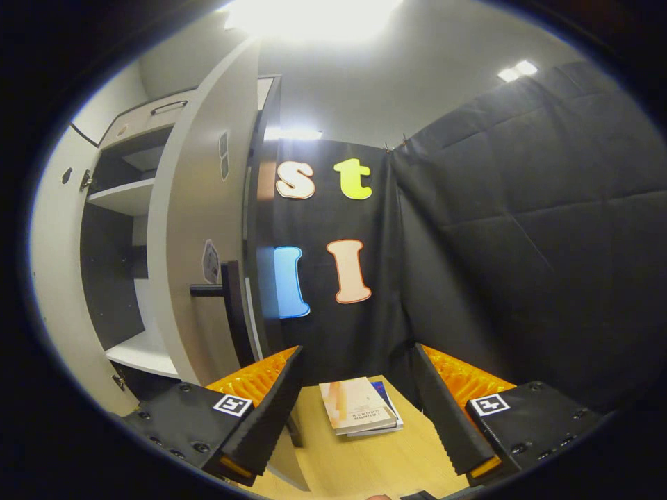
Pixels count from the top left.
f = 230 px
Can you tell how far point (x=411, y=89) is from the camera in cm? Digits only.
90.4

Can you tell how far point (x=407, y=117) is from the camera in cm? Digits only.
106.7

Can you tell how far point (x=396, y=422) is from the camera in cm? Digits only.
42.9

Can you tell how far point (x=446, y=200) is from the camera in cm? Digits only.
79.4

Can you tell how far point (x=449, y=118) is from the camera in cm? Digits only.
72.9

